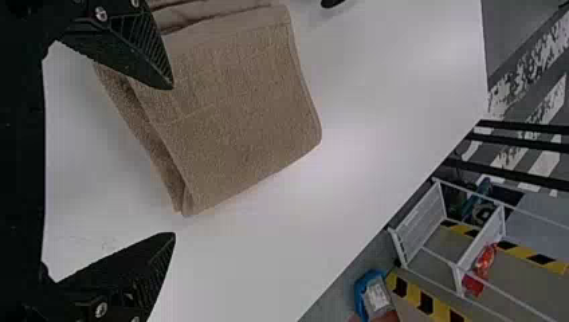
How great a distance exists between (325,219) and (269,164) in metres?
0.167

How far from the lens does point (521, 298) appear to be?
1.668 m

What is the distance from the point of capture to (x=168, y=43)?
0.231m

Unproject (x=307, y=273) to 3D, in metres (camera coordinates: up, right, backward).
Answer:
(-0.169, 0.029, -0.435)

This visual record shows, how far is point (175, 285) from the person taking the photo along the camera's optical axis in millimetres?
319

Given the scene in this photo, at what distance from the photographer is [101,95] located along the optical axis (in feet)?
0.808

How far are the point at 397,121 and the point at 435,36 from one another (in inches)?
6.41

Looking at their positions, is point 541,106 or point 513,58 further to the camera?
point 541,106

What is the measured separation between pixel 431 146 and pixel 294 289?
0.367 metres

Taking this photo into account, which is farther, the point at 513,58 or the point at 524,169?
the point at 524,169

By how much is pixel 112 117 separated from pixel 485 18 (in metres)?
2.715

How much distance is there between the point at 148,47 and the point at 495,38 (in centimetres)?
292.5

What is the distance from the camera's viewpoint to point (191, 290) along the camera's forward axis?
0.332 metres

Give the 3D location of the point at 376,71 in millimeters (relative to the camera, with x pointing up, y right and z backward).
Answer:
(130, 129, -430)

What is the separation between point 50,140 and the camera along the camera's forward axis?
233 millimetres

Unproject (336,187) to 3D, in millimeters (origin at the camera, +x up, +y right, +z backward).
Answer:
(-41, 70, -432)

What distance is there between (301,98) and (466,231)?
228.2 centimetres

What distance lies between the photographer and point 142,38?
0.460 feet

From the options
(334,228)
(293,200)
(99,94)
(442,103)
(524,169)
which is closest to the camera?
(99,94)

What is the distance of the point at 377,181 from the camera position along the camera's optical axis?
1.592 ft

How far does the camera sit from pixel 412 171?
537mm

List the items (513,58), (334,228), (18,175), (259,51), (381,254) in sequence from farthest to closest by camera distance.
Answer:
(513,58) → (381,254) → (334,228) → (259,51) → (18,175)

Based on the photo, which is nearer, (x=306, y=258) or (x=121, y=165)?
(x=121, y=165)
